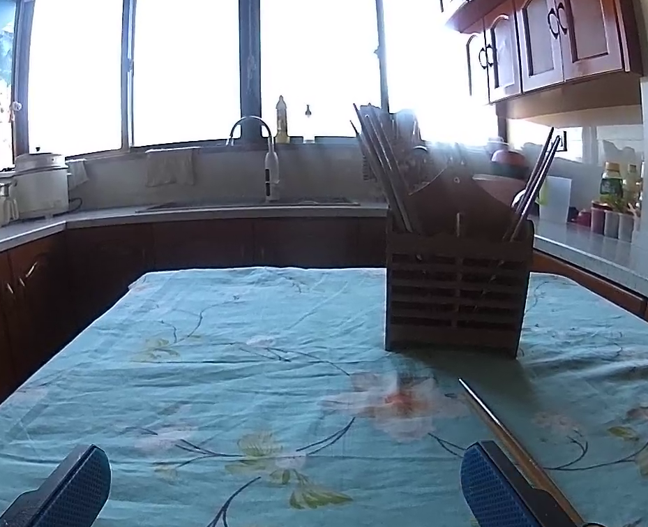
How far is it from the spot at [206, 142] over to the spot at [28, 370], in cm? Somewhere around 139.8cm.
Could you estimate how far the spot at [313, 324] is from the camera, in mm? Maybe 485mm.
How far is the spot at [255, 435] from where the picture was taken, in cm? 26.9cm or so.
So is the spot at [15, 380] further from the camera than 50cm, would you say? yes
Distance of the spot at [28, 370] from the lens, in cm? It's about 109.3cm away.
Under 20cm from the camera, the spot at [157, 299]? no
